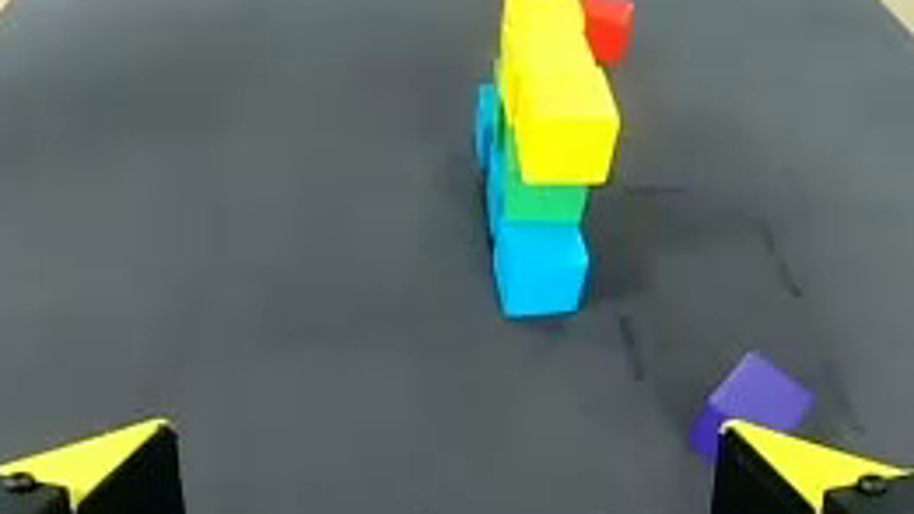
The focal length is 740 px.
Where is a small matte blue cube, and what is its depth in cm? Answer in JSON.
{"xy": [541, 260], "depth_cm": 27.6}
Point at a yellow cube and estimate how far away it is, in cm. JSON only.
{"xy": [565, 103], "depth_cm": 24.8}
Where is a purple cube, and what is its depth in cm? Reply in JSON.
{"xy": [758, 393], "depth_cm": 23.2}
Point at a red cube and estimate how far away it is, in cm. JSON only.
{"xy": [604, 8], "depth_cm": 41.8}
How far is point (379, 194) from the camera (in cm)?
33.9
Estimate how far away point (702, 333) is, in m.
0.287
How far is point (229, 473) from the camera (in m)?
0.233
